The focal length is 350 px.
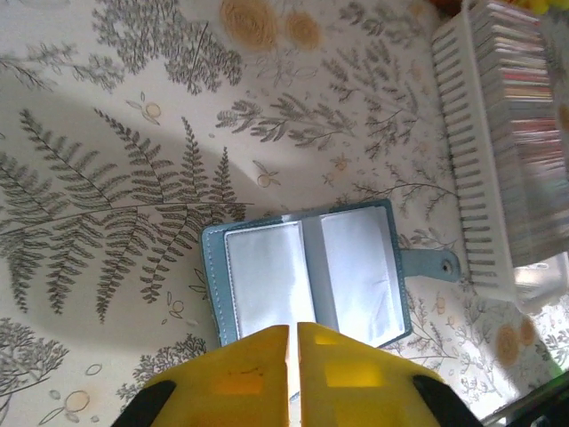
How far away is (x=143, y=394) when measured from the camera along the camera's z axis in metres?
0.06

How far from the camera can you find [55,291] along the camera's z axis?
0.502 feet

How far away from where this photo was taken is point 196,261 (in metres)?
0.19

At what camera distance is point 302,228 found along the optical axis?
211mm

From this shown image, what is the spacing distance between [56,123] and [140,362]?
0.396 ft

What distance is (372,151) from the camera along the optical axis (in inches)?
10.43

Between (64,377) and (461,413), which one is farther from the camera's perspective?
(64,377)

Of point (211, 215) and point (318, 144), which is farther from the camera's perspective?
point (318, 144)

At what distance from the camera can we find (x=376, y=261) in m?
0.24

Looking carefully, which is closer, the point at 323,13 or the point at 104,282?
the point at 104,282

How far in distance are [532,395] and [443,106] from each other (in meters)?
0.30

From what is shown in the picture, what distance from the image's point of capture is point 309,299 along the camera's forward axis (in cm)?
20.9

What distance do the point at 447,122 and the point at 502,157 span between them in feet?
0.20

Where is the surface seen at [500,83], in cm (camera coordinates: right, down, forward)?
(16.8, -10.3, 27.1)

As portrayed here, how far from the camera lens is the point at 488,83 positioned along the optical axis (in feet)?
0.91

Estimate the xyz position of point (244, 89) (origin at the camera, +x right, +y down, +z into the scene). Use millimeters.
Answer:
(-27, -77, 214)

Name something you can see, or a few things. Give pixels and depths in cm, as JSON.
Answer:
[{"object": "credit cards", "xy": [520, 132], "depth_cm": 27.4}, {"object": "ribbed white tray", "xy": [462, 161], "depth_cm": 30.5}]

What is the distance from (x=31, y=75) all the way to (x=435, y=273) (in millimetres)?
260
